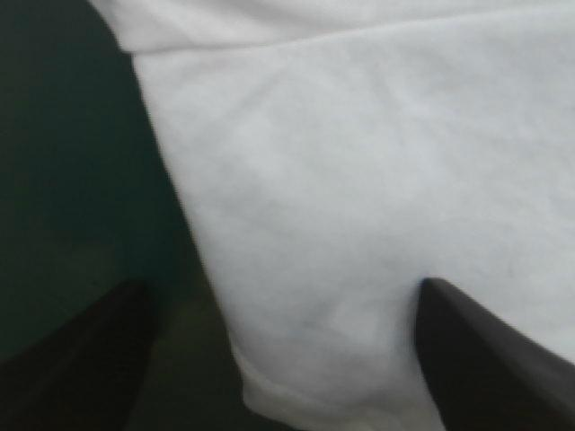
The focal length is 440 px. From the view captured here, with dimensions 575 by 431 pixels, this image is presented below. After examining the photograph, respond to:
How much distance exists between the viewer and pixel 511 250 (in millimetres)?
116

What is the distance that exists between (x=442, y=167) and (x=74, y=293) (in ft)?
0.320

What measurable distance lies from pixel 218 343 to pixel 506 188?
3.35 inches

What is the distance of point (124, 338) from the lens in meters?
0.101

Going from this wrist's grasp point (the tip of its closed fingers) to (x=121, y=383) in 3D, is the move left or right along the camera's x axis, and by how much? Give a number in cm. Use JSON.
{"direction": "left", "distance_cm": 3.8}

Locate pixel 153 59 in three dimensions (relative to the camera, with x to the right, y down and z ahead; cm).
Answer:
(-2.9, -3.0, 9.9)

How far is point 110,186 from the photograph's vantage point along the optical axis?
10.6 cm

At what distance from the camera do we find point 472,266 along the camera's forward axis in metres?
0.116

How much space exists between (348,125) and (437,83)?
0.023 metres

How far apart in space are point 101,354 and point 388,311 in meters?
0.070

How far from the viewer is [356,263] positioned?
0.365 ft

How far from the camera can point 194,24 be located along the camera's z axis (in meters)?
0.097

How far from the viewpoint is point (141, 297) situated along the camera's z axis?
11.0 cm

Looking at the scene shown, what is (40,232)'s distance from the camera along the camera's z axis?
4.30 inches

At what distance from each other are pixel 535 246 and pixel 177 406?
106mm

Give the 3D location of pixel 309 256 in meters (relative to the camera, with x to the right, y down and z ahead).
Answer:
(0.006, 0.016, 0.109)

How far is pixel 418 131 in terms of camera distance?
0.356 ft

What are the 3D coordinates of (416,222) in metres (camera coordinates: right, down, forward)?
(0.033, 0.007, 0.111)

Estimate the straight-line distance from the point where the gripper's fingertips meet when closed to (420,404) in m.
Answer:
0.046

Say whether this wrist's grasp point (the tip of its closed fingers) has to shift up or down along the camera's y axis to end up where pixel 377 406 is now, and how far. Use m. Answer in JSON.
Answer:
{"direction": "down", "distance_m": 0.028}

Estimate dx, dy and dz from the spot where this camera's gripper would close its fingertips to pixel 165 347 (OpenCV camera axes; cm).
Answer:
(-3.3, 1.0, 0.0)

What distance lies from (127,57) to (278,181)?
44 mm
